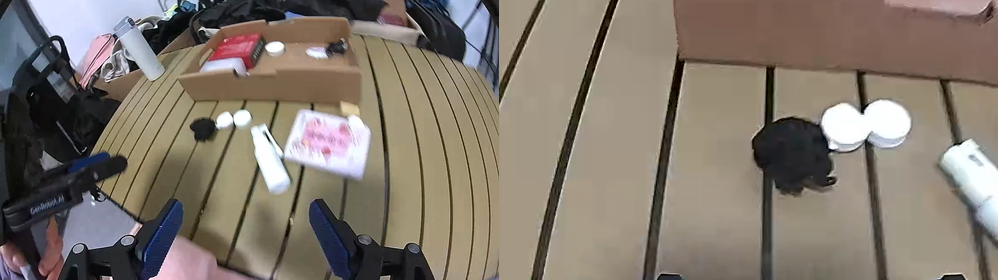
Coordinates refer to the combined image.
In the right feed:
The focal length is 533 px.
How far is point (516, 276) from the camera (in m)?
0.229
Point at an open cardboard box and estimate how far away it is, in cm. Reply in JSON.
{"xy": [899, 24], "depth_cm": 30.2}
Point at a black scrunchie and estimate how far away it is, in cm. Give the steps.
Pixel: (790, 152)
Edge pixels: (784, 118), (800, 193)
Size in the image = √((800 - 784)² + (193 - 118)²) = 77 px
Actual size ≈ 3.9 cm
Distance = focal length × actual size / size in the image = 533 × 3.9 / 77 = 27.0 cm
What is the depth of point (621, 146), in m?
0.282
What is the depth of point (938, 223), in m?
0.279
